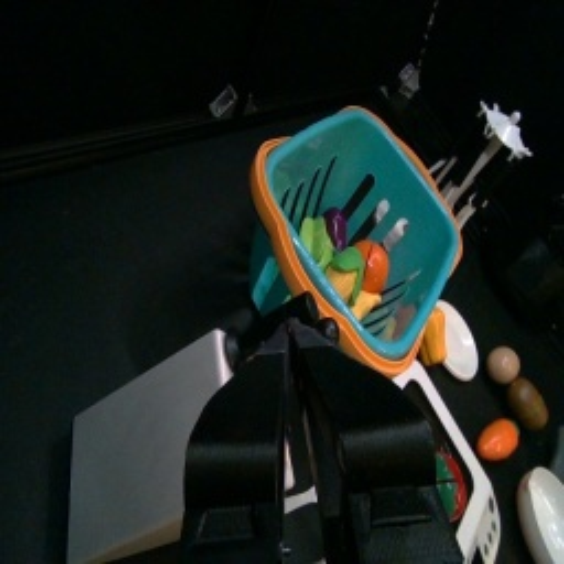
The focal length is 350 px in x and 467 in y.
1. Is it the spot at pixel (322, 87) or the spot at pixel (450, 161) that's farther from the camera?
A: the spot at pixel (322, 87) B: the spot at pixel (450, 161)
A: the spot at pixel (322, 87)
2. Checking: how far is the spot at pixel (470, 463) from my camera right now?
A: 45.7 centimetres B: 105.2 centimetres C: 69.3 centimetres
A: 45.7 centimetres
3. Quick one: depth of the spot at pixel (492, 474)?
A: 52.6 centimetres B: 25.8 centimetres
A: 52.6 centimetres
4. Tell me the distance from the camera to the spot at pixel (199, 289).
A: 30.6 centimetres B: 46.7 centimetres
B: 46.7 centimetres
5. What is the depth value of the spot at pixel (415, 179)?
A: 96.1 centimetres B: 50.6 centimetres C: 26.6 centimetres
B: 50.6 centimetres
